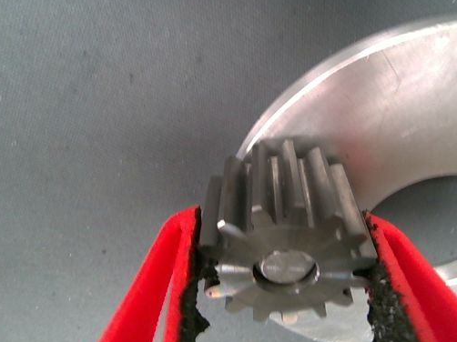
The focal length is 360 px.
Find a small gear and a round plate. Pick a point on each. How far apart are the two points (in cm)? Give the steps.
Small gear: pixel (286, 239), depth ≈ 7.8 cm
Round plate: pixel (425, 99), depth ≈ 9.1 cm
Difference across the image ≈ 4.9 cm
Depth difference = 9.1 - 7.8 = 1.3 cm
Distance = sqrt(difference across the image^2 + depth difference^2) = sqrt(4.9^2 + 1.3^2) = 5.1 cm
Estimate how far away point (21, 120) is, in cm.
10.3
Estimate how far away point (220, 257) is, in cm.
8.1
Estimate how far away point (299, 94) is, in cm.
9.2
